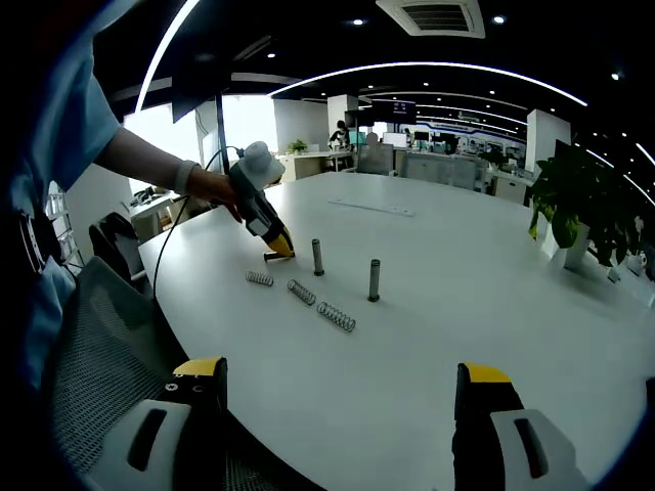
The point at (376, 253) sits 16 inches from the camera.
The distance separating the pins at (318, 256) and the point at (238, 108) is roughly 199 inches.
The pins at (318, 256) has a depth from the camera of 13 inches.
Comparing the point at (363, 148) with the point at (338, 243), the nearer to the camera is the point at (338, 243).
